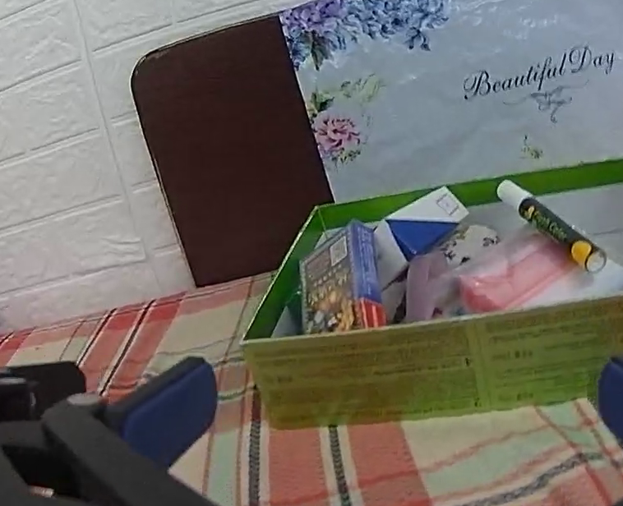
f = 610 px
Prompt: Taking depth into account, what's the distance between the spot at pixel (117,470) and the spot at pixel (329,136) in centimetres? Number only.
Response: 54.2

Prompt: Guess how far the spot at pixel (138,315) is from the lens. Report lengths in centimetres. Number only.
Response: 62.5

Prompt: what is distance of the spot at pixel (117,470) to the camera
Report lengths in centimetres. Number only.
Response: 7.3

Prompt: What's the distance to the spot at pixel (329,136) from the camera position in centimetres? Number only.
Response: 59.4

